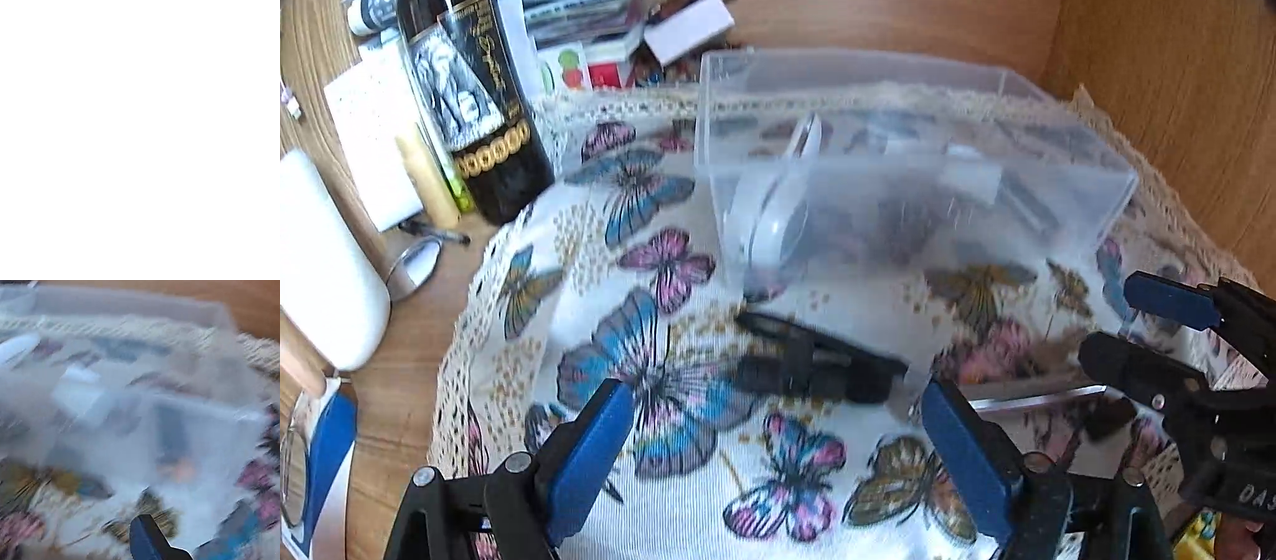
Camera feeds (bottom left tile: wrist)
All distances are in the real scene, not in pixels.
Prompt: How far from the spot at (251,552) is the spot at (171,285)?
Response: roughly 33.6 cm

Prompt: Depth of the spot at (251,552) from the viewer?
Response: roughly 16.7 cm

Prompt: i need the depth for the spot at (244,542)
Response: roughly 17.2 cm

Prompt: What's the camera depth reading for the spot at (238,296)?
Response: roughly 38.6 cm

